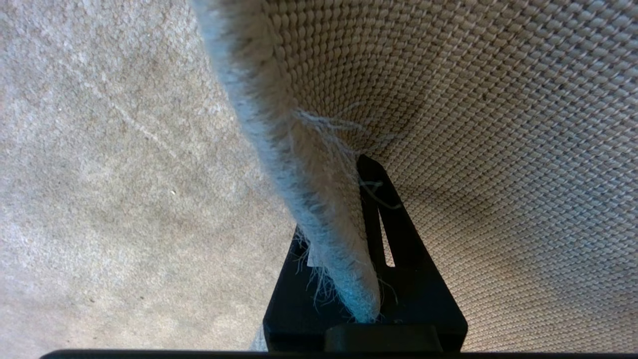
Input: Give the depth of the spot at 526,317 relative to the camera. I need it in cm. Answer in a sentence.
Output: It's about 18.8 centimetres away.
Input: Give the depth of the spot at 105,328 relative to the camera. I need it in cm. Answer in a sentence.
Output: It's about 39.5 centimetres away.
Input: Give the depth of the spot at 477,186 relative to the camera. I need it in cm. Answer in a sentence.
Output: It's about 15.5 centimetres away.
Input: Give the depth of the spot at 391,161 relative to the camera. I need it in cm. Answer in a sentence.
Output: It's about 16.3 centimetres away.
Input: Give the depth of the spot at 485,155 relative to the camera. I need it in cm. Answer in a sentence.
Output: It's about 13.8 centimetres away.
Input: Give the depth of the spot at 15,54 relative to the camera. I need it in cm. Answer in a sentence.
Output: It's about 18.0 centimetres away.
